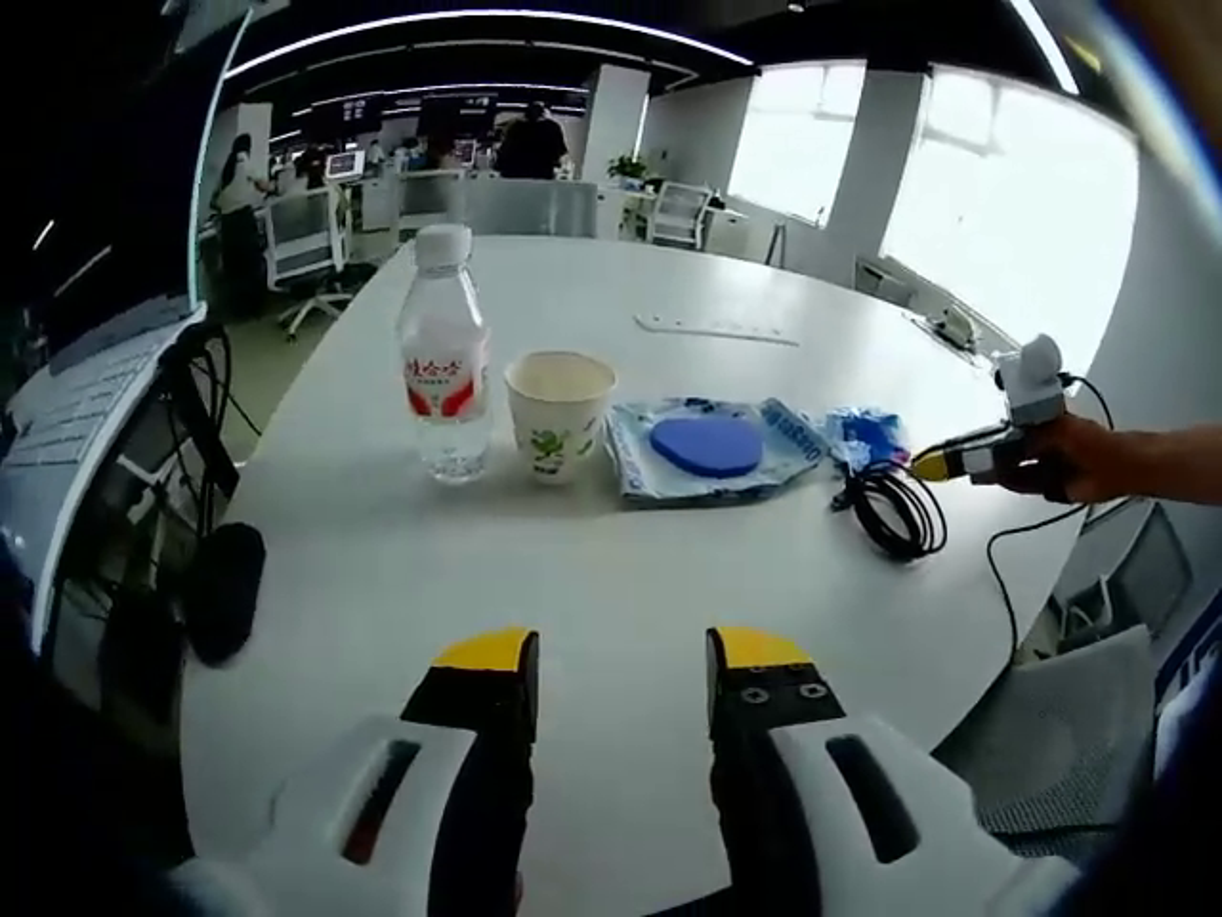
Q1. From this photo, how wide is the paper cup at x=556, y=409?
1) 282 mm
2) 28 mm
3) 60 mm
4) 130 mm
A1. 3)

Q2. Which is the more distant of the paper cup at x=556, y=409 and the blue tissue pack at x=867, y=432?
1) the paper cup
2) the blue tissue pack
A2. 2)

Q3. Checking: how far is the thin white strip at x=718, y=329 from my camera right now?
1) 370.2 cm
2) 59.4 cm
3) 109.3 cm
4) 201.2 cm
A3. 2)

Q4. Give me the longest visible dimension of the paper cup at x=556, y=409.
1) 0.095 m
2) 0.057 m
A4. 1)

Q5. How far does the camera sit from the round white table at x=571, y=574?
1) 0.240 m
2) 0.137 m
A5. 1)

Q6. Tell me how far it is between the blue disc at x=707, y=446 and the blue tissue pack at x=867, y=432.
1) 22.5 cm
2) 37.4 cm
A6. 1)

